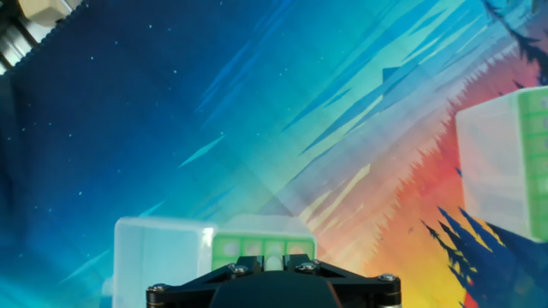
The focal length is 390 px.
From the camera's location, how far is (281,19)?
44.5cm

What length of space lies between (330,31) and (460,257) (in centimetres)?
30.1

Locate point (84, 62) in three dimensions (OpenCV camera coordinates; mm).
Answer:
(-224, -113, 449)

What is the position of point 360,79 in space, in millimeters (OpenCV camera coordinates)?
(96, -92, 445)

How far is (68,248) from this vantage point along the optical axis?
1.485ft

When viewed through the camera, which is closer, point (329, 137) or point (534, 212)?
point (534, 212)

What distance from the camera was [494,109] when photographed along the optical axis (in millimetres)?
358

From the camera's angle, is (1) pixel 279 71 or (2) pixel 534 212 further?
(1) pixel 279 71

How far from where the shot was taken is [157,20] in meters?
0.447

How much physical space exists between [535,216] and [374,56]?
232 millimetres

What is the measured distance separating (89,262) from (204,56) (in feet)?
0.901

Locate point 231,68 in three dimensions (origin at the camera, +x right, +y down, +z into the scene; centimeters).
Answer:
(-5.3, -10.6, 44.7)

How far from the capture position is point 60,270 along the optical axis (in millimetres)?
452

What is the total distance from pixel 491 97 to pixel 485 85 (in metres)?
0.016

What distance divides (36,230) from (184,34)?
28.6 centimetres

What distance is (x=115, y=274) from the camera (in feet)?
1.484

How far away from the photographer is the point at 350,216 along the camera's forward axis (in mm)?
449

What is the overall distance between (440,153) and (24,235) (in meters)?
0.491

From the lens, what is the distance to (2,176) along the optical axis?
439 mm

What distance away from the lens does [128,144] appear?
451 mm
